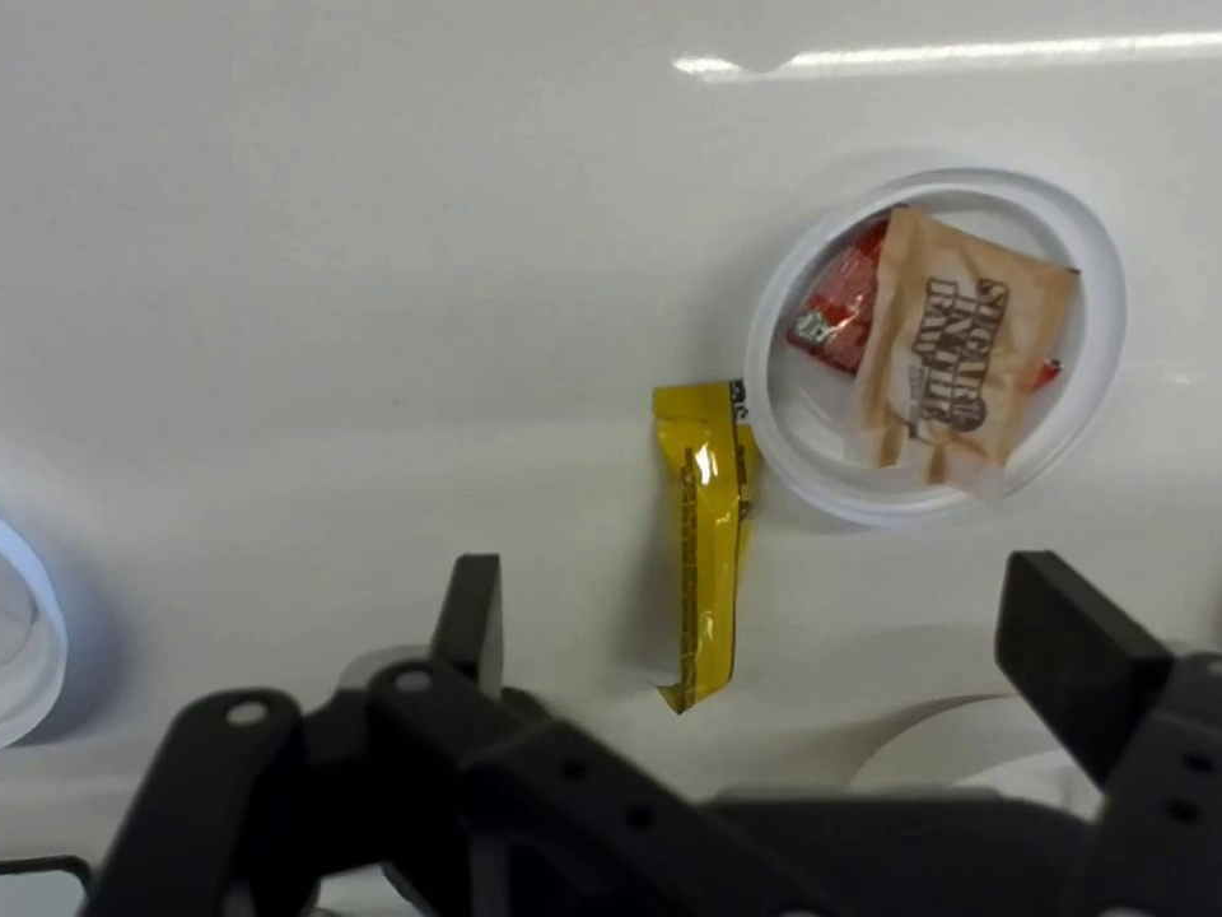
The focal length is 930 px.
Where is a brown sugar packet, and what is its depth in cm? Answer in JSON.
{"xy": [964, 344], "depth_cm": 21.4}
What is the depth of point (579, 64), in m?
0.209
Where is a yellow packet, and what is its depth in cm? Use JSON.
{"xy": [703, 548], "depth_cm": 25.6}
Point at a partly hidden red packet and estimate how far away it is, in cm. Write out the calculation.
Position in the image: (842, 301)
Edge pixels: (818, 358), (888, 218)
Apparent size = √((888 − 818)² + (358 − 218)²) = 157 px
True size ≈ 3.6 cm
Distance = focal length × true size ÷ apparent size = 930 × 3.6 ÷ 157 = 21.3 cm
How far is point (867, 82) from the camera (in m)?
0.213
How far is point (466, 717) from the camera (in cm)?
10.6
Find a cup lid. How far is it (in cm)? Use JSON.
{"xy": [811, 414], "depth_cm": 25.0}
